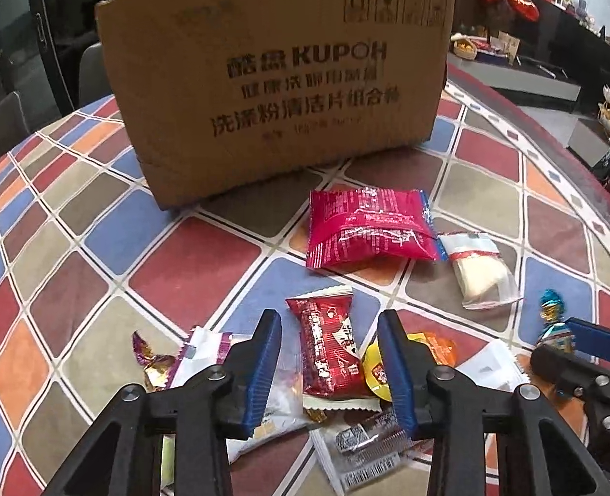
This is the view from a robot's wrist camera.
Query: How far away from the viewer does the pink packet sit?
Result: The z-distance from the camera to the pink packet is 15.7 cm.
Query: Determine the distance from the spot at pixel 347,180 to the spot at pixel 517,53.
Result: Straight-line distance, the spot at pixel 347,180 to the spot at pixel 517,53: 283.6 cm.
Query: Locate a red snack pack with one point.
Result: 327,348
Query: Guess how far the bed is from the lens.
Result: I can't spot any bed.
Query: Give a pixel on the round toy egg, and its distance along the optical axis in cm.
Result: I can't tell, because I don't see any round toy egg.
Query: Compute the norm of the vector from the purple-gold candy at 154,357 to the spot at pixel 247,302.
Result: Going straight from the purple-gold candy at 154,357 to the spot at pixel 247,302 covers 5.8 cm.
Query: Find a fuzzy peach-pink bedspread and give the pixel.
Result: I can't spot any fuzzy peach-pink bedspread.
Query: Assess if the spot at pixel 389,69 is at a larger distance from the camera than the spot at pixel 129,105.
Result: Yes.
